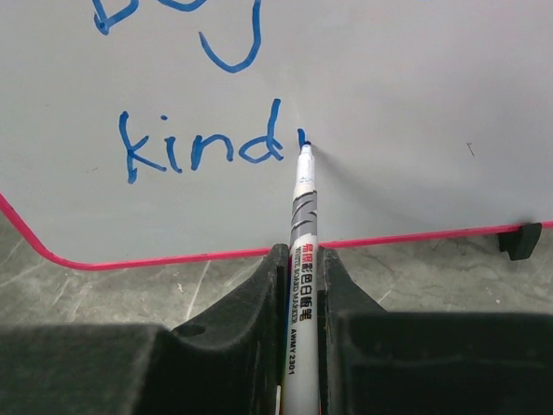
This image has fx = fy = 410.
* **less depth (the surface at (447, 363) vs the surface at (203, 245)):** The surface at (447, 363).
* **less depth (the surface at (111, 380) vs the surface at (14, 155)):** The surface at (111, 380).
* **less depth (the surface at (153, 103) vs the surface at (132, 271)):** The surface at (153, 103).
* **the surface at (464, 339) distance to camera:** 3.2 centimeters.
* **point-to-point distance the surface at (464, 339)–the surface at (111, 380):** 2.9 centimeters.
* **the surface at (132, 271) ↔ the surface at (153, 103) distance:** 14.3 centimeters.
